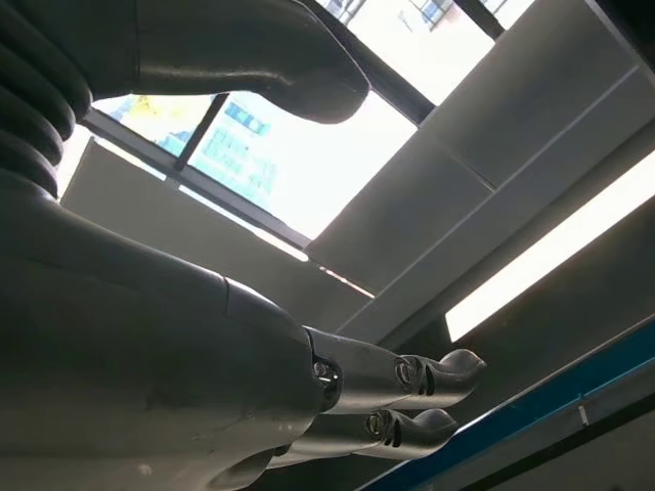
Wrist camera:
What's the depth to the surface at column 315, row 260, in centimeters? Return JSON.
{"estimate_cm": 269}
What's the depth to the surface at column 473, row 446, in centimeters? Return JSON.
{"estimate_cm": 152}
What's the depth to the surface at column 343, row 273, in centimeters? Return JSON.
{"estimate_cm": 274}
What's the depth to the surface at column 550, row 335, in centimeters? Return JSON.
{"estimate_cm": 218}
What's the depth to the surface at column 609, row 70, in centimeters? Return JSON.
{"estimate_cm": 199}
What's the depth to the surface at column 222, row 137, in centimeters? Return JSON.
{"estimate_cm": 245}
